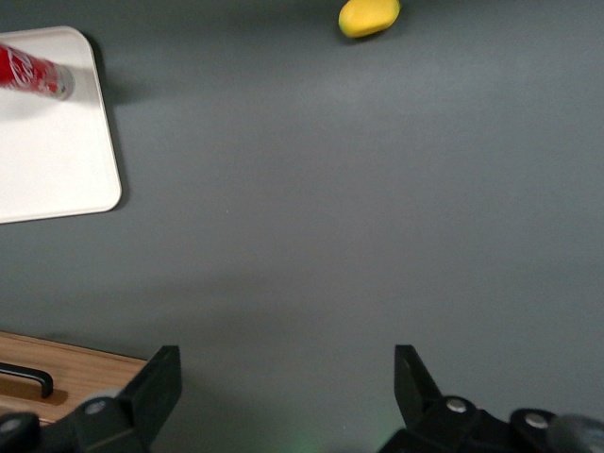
Q1. Report the depth value at the spot at pixel (x=208, y=180). I need it in metres. Return JSON.
A1. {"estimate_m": 0.56}

Q2. Based on this photo, what's the distance between the spot at pixel (x=264, y=331) and the spot at pixel (x=241, y=103)? I need it in metres. Return JSON.
A2. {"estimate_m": 0.37}

Q3. Estimate how far the spot at pixel (x=208, y=180) lies from the spot at pixel (x=227, y=185) in the physical scene. I need it in metres. Return JSON.
A3. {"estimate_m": 0.03}

Q4. I'd like the distance from the camera to the spot at pixel (x=390, y=293). I need it in metres. Return JSON.
A4. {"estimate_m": 0.60}

